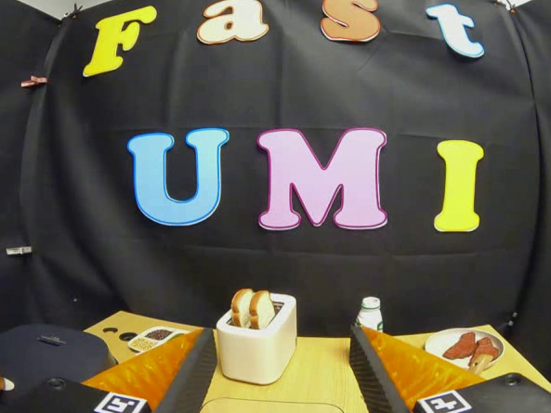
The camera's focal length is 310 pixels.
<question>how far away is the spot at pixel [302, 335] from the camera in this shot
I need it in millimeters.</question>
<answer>832 millimeters</answer>
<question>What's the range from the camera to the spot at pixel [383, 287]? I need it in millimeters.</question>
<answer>803 millimeters</answer>
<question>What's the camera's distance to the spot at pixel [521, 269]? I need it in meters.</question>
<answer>0.749 meters</answer>
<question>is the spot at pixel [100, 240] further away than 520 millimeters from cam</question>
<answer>yes</answer>
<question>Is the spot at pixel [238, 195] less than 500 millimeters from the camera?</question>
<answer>no</answer>
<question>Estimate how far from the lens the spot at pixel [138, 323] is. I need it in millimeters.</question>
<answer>755 millimeters</answer>
